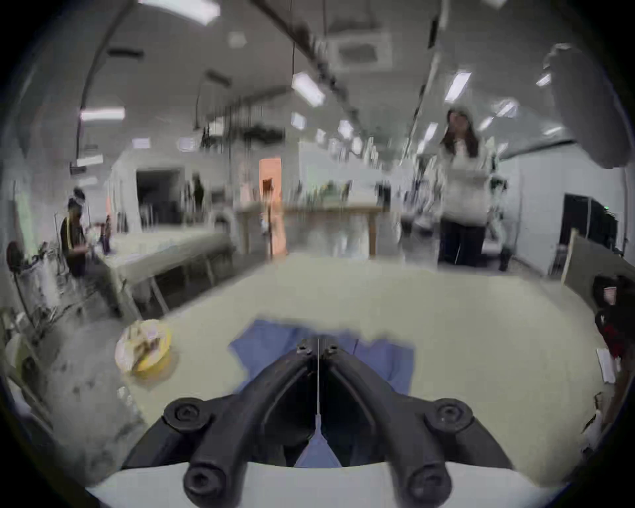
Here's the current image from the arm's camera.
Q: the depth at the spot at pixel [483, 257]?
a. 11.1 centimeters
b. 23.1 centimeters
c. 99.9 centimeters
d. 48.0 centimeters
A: c. 99.9 centimeters
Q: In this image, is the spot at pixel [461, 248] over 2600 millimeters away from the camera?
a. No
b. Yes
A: a. No
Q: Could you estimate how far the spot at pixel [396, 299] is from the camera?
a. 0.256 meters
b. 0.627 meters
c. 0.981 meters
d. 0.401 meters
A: b. 0.627 meters
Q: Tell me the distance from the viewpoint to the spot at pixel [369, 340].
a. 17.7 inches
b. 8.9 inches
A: a. 17.7 inches
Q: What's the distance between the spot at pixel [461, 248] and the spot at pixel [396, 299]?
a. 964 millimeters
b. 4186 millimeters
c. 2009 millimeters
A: a. 964 millimeters
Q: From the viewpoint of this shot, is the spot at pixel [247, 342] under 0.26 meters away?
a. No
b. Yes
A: a. No
